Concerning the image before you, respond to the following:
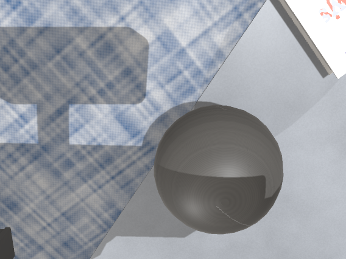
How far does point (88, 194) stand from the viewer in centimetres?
19.3

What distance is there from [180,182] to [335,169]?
100mm

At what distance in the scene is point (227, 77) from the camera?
0.168 metres

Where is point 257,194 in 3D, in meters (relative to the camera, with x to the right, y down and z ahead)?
(0.032, 0.025, 0.129)

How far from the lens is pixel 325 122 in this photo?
175 mm

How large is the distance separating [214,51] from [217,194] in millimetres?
73

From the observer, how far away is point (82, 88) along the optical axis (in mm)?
173

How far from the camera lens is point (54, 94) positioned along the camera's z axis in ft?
0.571

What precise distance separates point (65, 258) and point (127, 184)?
6.4 cm

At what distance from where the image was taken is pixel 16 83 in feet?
0.566

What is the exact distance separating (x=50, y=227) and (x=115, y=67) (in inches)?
4.04

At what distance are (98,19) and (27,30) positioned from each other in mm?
34

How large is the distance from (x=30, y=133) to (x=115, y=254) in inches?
3.41

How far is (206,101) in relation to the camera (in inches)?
6.81

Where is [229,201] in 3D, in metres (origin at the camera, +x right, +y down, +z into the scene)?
(0.021, 0.027, 0.127)

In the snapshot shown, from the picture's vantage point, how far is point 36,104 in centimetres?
17.6

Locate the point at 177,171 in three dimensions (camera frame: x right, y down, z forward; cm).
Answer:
(0.2, 1.6, 13.2)

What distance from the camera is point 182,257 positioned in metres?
0.206
